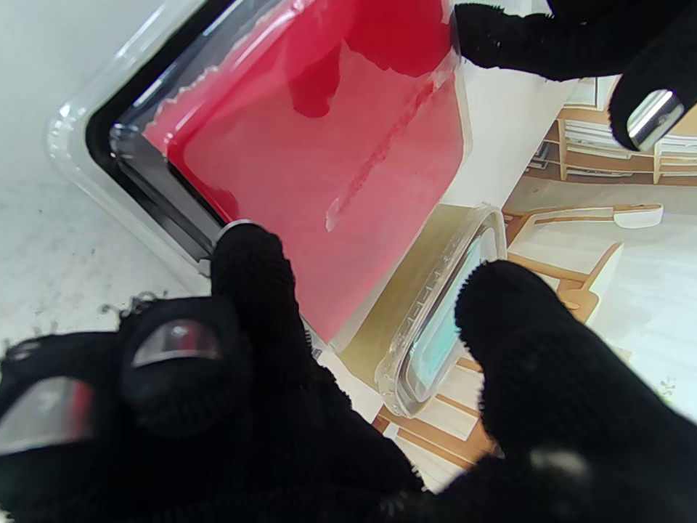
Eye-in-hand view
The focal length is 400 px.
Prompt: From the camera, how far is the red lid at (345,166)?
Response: 16.1 cm

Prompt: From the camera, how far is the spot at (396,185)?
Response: 18.9 cm

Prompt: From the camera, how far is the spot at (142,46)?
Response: 13.2 cm

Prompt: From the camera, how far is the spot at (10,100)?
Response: 10.7 cm

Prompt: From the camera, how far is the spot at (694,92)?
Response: 12.3 cm

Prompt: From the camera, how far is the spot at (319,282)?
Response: 17.1 cm

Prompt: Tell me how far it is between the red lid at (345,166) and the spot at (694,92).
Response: 10.6 cm

